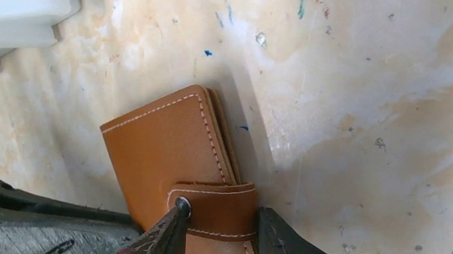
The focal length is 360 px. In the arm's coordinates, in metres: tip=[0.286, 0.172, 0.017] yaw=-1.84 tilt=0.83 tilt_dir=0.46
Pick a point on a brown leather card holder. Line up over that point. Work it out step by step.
Brown leather card holder: at (167, 141)
Going straight down, the gripper lands at: (223, 214)
Error right in the picture ~ -0.028 m
Error up in the picture ~ 0.027 m
Picture right, in the arm's axes = (cos(yaw), sin(yaw)) = (cos(-1.84), sin(-1.84)) = (-0.266, -0.964)
Picture up, in the arm's axes = (-sin(yaw), cos(yaw)) = (0.964, -0.266)
Move = error right * picture right + error up * picture up = -0.028 * (-0.266, -0.964) + 0.027 * (0.964, -0.266) = (0.033, 0.020) m
Goal = tip + move = (0.286, 0.172) + (0.033, 0.020) = (0.319, 0.192) m
Length of the move = sqrt(0.033**2 + 0.020**2) = 0.039 m
Lined up before the move (within 0.02 m)? 0.039 >= 0.02, so no
